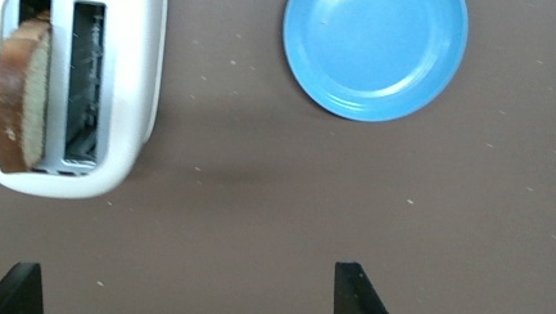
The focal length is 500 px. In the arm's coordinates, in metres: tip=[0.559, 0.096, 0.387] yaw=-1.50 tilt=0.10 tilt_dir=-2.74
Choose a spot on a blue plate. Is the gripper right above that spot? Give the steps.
Blue plate: at (375, 25)
Going straight down, the gripper lands at: (201, 77)
Error right in the image ≈ 0.194 m
Error up in the image ≈ 0.053 m
Image right, in the arm's axes = (cos(yaw), sin(yaw)) = (cos(-1.50), sin(-1.50)) = (0.071, -0.997)
Image up, in the arm's axes = (-sin(yaw), cos(yaw)) = (0.997, 0.071)
Move = error right × image right + error up × image up = 0.194 × (0.071, -0.997) + 0.053 × (0.997, 0.071) = (0.067, -0.190) m
New position = tip + move = (0.559, 0.096) + (0.067, -0.190) = (0.626, -0.094) m
Length of the move = √(0.067² + (-0.190)²) = 0.201 m
Lined up (within 0.02 m)? 0.201 ≥ 0.02, so no
